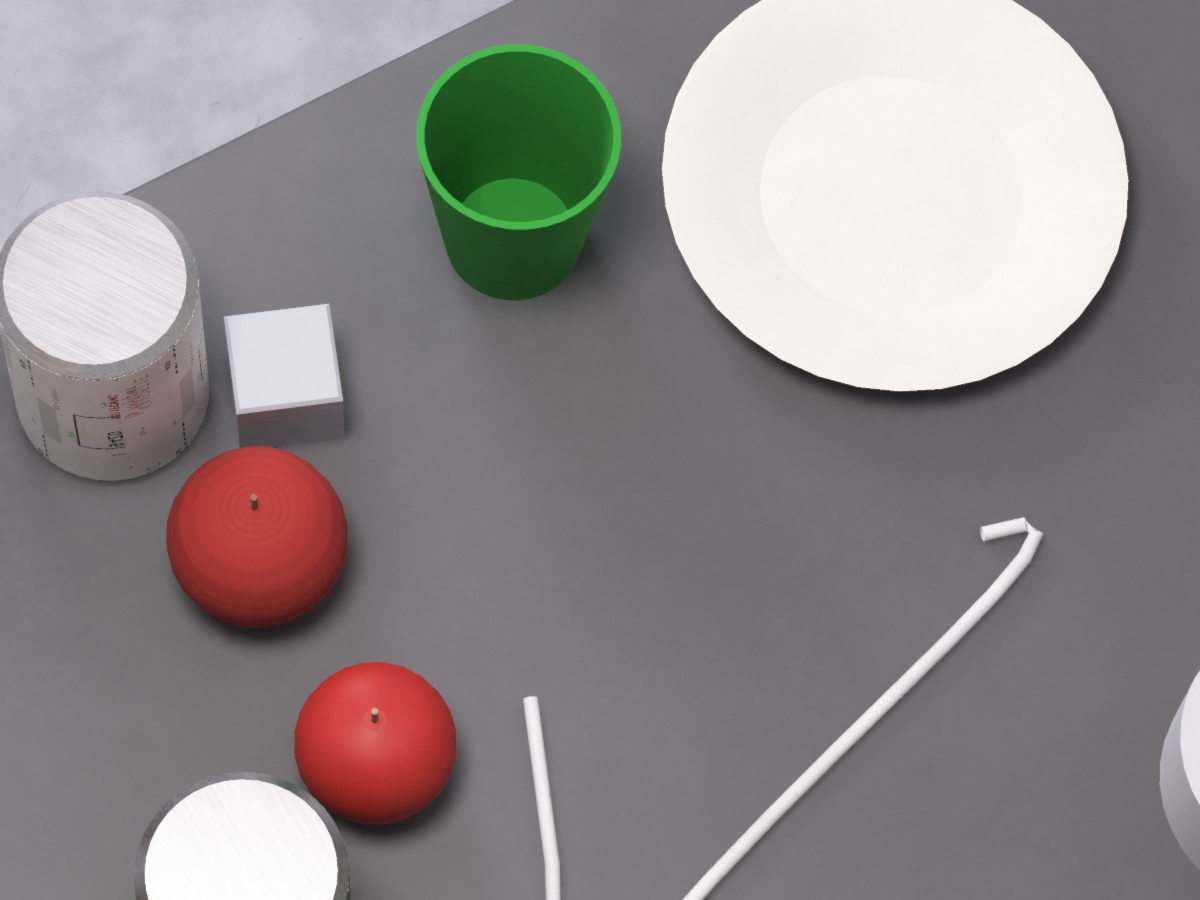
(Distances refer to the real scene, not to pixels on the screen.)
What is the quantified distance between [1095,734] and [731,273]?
0.743 feet

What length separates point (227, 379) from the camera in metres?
1.712

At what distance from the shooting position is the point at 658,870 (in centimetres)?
164.7

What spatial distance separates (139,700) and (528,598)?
0.497 ft

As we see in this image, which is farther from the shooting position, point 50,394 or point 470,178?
point 470,178

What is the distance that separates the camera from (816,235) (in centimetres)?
174.0

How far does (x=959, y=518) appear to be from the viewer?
1703mm

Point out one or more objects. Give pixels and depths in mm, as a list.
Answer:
- cube (284, 376): 1670 mm
- cup (517, 165): 1735 mm

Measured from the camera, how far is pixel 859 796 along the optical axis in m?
1.661

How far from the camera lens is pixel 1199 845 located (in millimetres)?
1639

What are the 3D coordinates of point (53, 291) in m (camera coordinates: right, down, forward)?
(-0.197, -0.057, 1.603)

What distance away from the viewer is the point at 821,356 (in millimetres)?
1705

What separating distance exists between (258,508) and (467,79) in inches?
7.20

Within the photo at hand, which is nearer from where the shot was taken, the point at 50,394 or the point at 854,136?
the point at 50,394

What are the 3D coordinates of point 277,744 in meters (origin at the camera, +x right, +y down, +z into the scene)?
(-0.120, 0.110, 1.659)

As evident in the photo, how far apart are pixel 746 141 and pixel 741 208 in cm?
2.9

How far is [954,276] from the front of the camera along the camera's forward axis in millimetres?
1736
